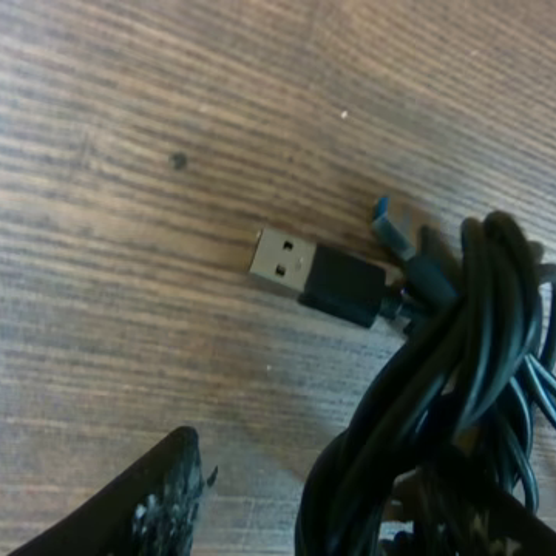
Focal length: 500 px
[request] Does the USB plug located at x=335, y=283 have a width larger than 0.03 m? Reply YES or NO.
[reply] NO
